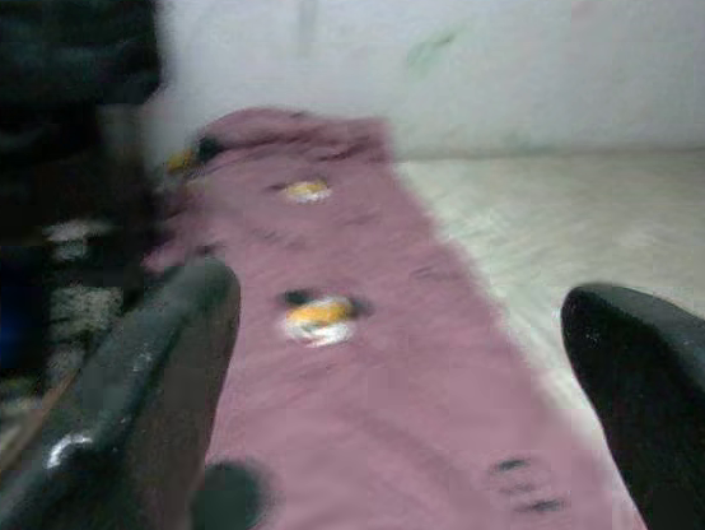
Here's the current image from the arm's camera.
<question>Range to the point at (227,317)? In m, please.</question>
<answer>About 0.096 m.</answer>
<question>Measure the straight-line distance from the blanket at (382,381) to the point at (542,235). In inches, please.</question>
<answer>About 22.8 in.</answer>
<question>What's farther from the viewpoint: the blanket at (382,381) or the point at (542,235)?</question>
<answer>The point at (542,235).</answer>
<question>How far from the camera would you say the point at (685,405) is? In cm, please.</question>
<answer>About 6.4 cm.</answer>
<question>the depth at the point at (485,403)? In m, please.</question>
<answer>About 0.584 m.</answer>
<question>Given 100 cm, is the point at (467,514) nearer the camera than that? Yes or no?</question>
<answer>Yes.</answer>
